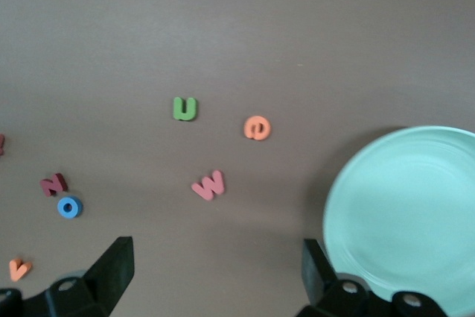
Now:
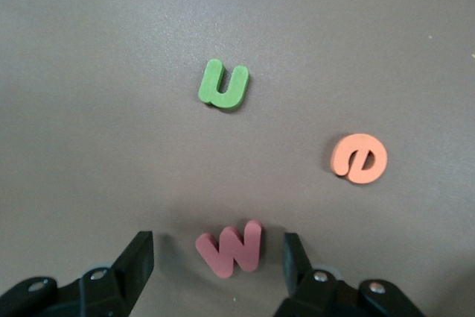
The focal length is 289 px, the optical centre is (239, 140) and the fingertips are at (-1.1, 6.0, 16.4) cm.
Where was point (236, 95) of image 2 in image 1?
[192, 112]
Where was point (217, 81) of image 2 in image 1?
[180, 107]
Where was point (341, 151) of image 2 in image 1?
[247, 127]
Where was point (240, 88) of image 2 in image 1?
[192, 108]
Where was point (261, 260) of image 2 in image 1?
[225, 187]
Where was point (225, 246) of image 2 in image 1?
[206, 185]
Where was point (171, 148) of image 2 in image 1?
[167, 145]
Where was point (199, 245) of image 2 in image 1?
[193, 187]
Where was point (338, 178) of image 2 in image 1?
[249, 139]
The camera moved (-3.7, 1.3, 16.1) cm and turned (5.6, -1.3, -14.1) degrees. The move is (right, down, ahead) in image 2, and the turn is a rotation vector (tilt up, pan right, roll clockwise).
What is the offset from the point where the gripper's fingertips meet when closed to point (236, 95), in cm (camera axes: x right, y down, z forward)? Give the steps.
Match in image 1: (192, 112)
Lens distortion: small
Without the rotation = (192, 112) rotated by (-5.6, 1.3, 14.1) degrees = (204, 130)
Parallax in y = 130 − 95 = 35 px
Pixels from centre = 130 − 140 = -10 px
Depth = (focal length × move down − pixels from centre × move ahead) / parallax = (289 × 1.3 − (-10) × 16.1) / 35 = (375.7 − (-161)) / 35 = 536.7 / 35 = 15.3 cm
Right of the camera = (x − centre x) × depth / focal length = (236 − 239) × 15.3 / 289 = -0.2 cm
Down from the camera = (y − centre y) × depth / focal length = (95 − 140) × 15.3 / 289 = -2.4 cm
From the fingertips = (right, down, depth) − fingertips = (-0.2, -2.4, 15.3) − (-1.1, 6.0, 16.4) = (0.9, -8.4, -1.1) cm
Would closing now pinch that exact spot? no
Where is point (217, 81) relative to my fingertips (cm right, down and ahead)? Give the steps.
Match in image 1: (180, 107)
Lens distortion: small
Without the rotation = (180, 107) rotated by (-5.6, 1.3, 14.1) degrees = (193, 123)
Parallax in y = 123 − 81 = 42 px
Pixels from centre = 123 − 140 = -17 px
Depth = (focal length × move down − pixels from centre × move ahead) / parallax = (289 × 1.3 − (-17) × 16.1) / 42 = (375.7 − (-273.7)) / 42 = 649.4 / 42 = 15.5 cm
Right of the camera = (x − centre x) × depth / focal length = (217 − 239) × 15.5 / 289 = -1.2 cm
Down from the camera = (y − centre y) × depth / focal length = (81 − 140) × 15.5 / 289 = -3.2 cm
From the fingertips = (right, down, depth) − fingertips = (-1.2, -3.2, 15.5) − (-1.1, 6.0, 16.4) = (-0.1, -9.2, -0.9) cm
Would closing now pinch that exact spot? no
